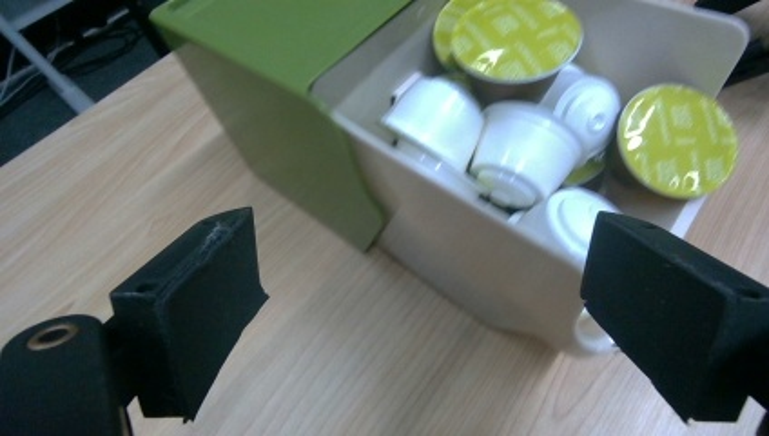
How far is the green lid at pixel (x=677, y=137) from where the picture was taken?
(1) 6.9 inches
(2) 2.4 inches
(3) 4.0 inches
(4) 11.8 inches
1
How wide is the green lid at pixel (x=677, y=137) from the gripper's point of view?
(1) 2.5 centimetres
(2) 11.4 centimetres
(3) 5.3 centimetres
3
